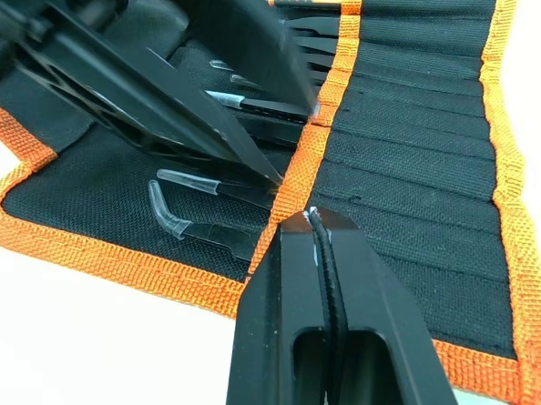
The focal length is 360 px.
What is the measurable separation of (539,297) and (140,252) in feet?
0.35

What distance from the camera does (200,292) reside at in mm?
97

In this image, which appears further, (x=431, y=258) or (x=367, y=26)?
(x=367, y=26)

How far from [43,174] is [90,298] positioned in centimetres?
5.1

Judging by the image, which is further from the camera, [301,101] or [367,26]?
[367,26]

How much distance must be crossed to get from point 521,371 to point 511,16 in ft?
0.53

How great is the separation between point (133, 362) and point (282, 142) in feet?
0.27

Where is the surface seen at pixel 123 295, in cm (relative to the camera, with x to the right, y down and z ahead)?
(-3.9, 2.5, 9.7)

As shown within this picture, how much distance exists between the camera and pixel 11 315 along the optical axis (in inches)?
3.87

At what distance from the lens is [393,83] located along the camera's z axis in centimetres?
15.3

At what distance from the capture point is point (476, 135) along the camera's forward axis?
0.13 m

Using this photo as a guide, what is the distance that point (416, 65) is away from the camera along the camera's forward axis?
0.16 m

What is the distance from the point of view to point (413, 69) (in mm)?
156

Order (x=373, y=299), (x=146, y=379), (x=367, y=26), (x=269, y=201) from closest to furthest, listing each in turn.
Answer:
(x=373, y=299) → (x=146, y=379) → (x=269, y=201) → (x=367, y=26)

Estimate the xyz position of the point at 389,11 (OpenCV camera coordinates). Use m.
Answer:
(0.056, -0.091, 0.167)

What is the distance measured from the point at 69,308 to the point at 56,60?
0.07 metres

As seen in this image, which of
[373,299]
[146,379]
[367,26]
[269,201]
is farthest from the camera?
[367,26]

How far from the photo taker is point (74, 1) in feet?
0.29

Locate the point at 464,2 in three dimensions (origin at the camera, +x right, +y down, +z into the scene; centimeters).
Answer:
(9.1, -9.4, 16.4)

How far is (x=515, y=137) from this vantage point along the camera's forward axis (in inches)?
4.93

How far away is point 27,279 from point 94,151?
4.7 centimetres

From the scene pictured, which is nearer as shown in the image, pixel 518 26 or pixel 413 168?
pixel 413 168

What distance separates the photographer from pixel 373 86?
0.492 feet
